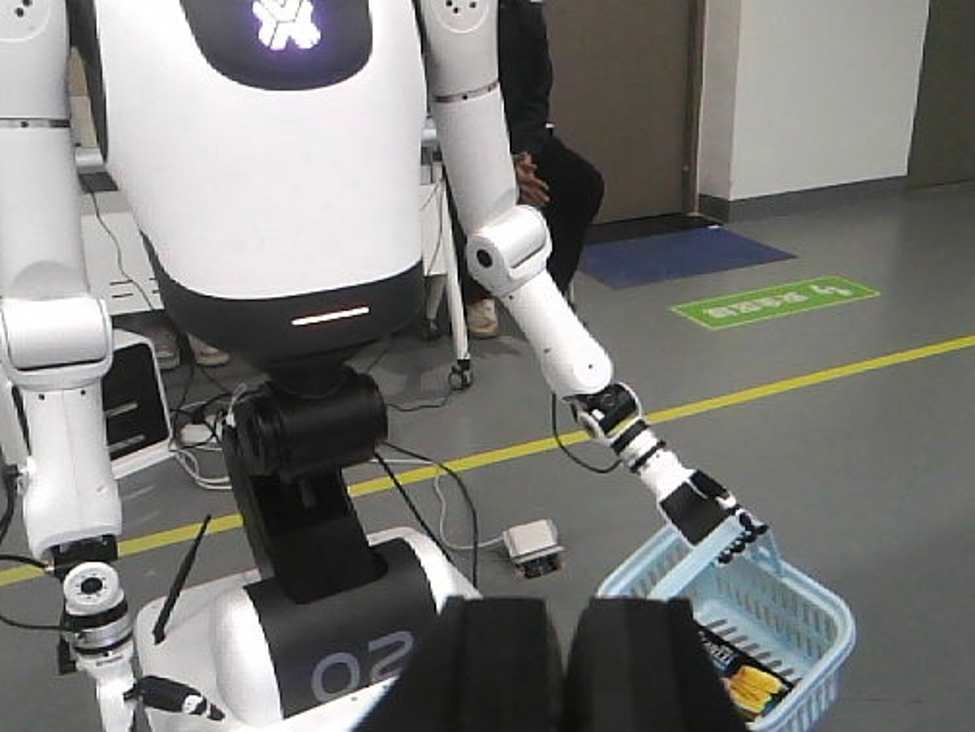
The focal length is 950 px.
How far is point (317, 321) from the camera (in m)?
0.95
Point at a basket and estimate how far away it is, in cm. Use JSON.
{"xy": [757, 601], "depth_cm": 135.4}
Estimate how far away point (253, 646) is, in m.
1.12
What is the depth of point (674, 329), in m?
3.42
